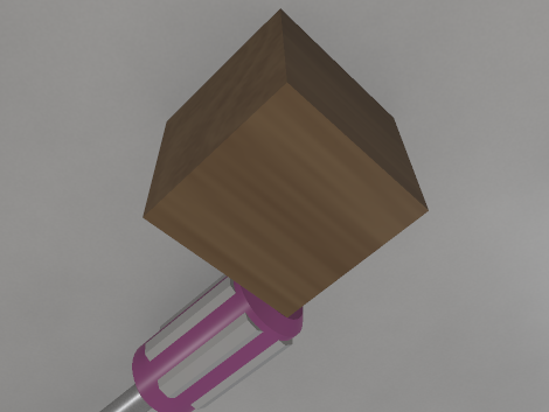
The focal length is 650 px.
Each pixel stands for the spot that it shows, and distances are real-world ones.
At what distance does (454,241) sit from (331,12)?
7.2cm

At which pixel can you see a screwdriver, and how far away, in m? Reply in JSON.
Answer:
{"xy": [192, 362], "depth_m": 0.164}

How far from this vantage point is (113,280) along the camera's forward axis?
0.179m

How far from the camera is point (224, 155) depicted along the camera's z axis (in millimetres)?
113

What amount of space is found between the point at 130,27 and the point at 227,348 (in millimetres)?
78

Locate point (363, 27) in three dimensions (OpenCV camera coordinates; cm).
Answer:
(1.9, -3.9, 13.9)

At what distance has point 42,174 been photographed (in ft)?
0.521

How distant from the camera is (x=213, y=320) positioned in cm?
16.2

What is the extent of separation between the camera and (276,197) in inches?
4.67

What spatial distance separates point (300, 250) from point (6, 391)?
12.5cm

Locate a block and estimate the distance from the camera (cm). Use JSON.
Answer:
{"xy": [283, 170], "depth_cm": 11.5}

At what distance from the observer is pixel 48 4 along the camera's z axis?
135 mm

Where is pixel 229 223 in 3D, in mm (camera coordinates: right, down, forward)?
(-8, 3, 122)

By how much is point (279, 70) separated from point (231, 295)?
67mm

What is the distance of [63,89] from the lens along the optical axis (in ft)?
0.479

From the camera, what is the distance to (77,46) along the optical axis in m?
0.140
